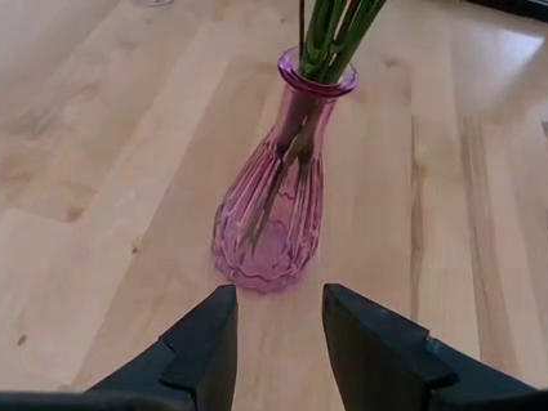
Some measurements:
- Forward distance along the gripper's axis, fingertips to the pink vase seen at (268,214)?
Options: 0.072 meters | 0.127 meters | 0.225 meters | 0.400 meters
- 0.127 meters
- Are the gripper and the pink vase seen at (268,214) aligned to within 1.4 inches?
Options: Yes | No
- Yes
